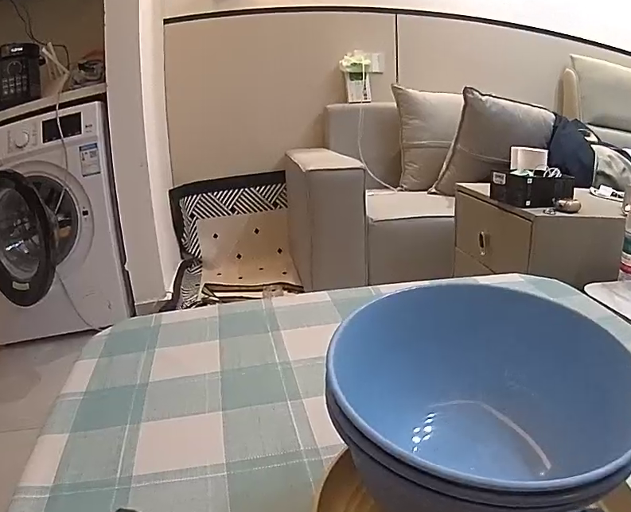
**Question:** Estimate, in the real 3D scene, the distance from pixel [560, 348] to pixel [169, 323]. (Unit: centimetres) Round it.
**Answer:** ~48 cm

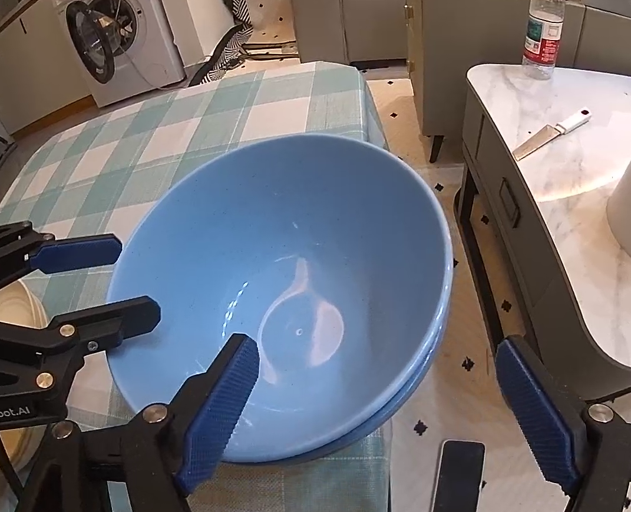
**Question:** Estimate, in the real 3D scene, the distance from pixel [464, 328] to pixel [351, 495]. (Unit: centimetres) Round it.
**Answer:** ~55 cm

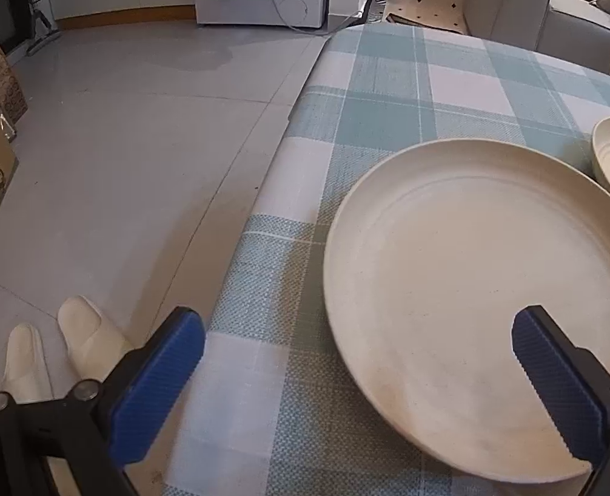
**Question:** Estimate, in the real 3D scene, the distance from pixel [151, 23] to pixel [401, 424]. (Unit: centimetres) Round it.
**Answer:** ~208 cm

